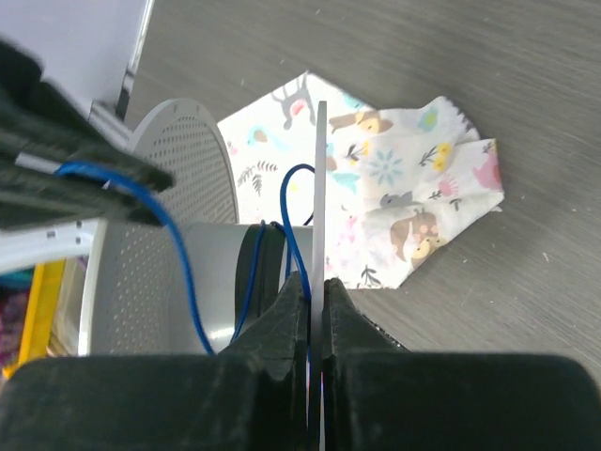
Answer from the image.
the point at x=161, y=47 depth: 64 centimeters
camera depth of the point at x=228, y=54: 57 centimeters
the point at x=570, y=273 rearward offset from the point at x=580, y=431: 34 centimeters
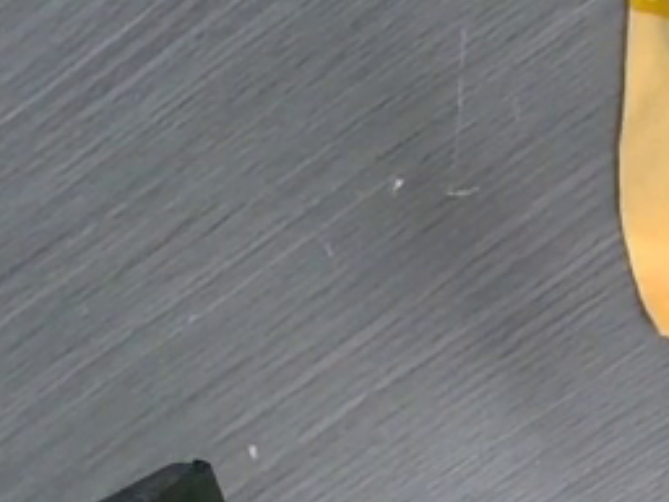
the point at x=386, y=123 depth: 31 centimeters
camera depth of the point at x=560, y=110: 30 centimeters
